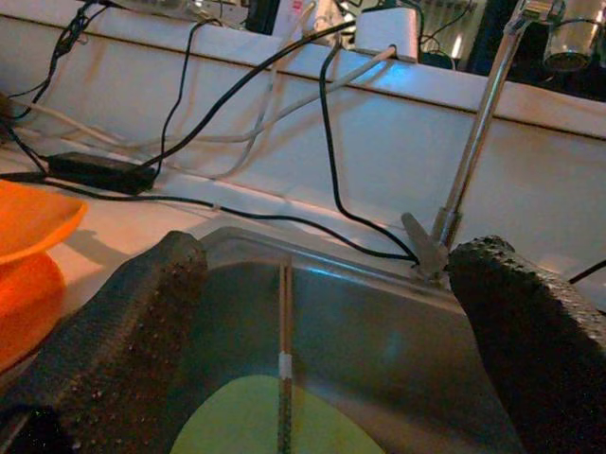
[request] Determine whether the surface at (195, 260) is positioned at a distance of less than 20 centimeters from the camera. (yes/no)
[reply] yes
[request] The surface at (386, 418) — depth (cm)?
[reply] approximately 44.4 centimeters
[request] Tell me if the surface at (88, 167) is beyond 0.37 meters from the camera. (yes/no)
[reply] yes
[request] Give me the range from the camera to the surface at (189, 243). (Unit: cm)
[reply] approximately 9.3 centimeters
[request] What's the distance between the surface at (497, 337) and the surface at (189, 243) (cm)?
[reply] approximately 7.4 centimeters
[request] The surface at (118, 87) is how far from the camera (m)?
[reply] approximately 0.549 meters
